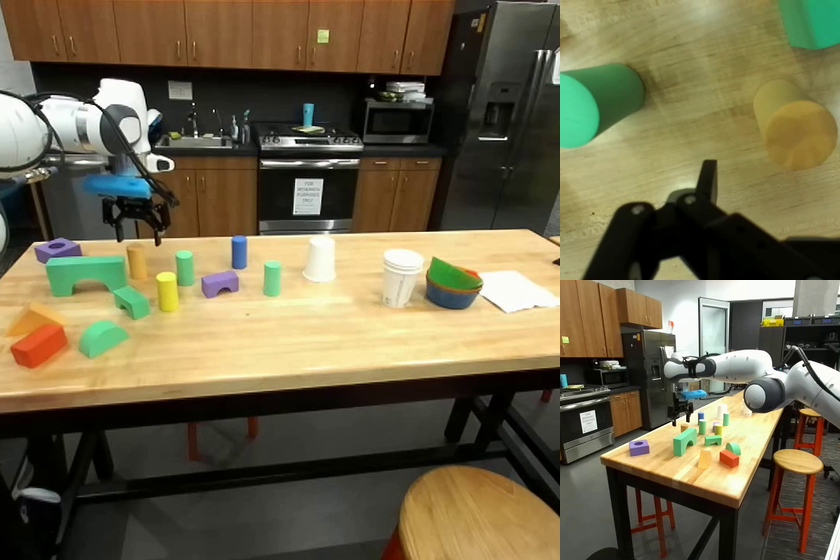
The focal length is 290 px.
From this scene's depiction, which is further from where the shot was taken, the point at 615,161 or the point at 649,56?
the point at 615,161

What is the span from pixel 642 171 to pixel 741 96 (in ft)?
0.336

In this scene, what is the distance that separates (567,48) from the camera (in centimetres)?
22.1

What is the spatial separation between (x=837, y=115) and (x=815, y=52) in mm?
51

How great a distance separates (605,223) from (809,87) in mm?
207

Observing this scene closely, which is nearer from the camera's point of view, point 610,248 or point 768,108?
point 610,248

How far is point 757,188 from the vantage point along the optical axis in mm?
235

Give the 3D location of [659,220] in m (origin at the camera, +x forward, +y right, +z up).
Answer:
(0.112, -0.015, -0.031)

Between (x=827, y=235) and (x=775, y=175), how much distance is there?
0.246 ft

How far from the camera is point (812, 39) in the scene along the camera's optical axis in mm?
128

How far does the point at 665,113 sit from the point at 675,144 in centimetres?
2.6

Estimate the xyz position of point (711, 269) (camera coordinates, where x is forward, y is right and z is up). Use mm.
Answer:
(97, 4, -44)

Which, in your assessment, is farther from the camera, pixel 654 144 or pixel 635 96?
pixel 654 144

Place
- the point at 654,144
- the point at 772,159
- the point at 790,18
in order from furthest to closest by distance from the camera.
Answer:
the point at 654,144 > the point at 790,18 > the point at 772,159

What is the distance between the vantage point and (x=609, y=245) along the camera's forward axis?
93mm

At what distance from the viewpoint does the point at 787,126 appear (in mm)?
135

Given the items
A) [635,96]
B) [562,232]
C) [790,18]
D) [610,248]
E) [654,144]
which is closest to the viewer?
[610,248]

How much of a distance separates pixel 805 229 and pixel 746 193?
63 mm

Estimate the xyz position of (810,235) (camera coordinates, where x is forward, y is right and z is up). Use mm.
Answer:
(241, 98, -85)

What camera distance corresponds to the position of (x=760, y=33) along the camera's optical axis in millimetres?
198

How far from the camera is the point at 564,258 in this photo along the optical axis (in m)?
0.281

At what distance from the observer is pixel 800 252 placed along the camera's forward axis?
80mm

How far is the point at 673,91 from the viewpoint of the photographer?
0.220m
